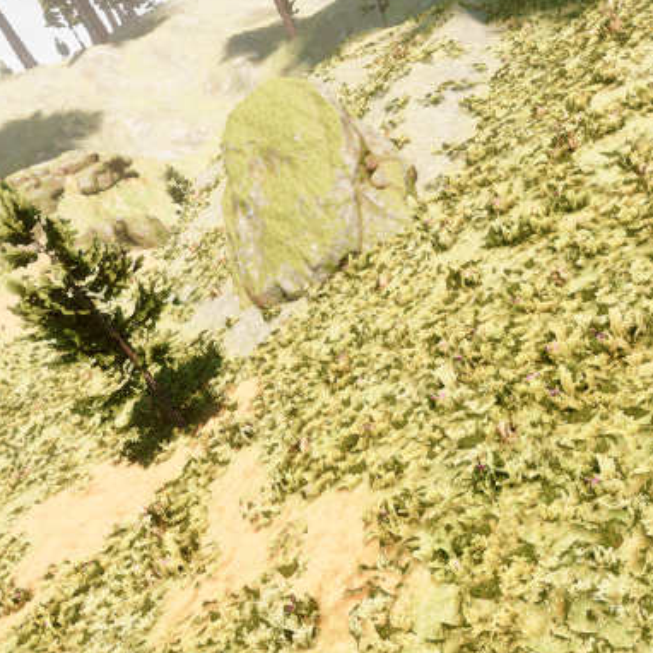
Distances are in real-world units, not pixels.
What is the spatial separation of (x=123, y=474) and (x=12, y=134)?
54.2 m

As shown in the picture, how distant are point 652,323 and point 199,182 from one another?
24.4 meters

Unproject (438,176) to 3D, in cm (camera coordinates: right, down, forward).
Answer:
(295, -378, 1437)

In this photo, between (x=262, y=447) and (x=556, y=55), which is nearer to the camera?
(x=262, y=447)

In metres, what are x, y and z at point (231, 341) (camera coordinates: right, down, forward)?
(-2.52, 0.48, 15.29)

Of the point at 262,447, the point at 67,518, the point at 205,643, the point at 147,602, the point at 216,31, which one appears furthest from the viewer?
the point at 216,31

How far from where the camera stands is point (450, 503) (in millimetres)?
6090

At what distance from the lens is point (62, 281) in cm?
1190

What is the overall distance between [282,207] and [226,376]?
4.57 meters

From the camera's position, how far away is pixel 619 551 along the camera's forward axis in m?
4.21

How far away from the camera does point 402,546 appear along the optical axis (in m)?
5.87

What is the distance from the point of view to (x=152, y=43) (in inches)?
2403

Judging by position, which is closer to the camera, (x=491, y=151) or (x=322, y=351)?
(x=322, y=351)

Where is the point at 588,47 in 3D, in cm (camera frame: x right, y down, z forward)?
(699, -730, 1469)

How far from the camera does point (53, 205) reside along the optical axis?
3712 cm

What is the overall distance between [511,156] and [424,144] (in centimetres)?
341

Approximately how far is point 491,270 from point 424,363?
2.25 meters

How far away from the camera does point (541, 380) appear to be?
680cm

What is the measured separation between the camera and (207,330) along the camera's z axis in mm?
16439

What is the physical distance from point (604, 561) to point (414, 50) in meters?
20.9

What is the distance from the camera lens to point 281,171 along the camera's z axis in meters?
14.9

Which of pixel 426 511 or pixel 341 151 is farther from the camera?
pixel 341 151

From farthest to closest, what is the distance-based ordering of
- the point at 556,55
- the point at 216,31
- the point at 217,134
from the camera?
the point at 216,31 > the point at 217,134 > the point at 556,55
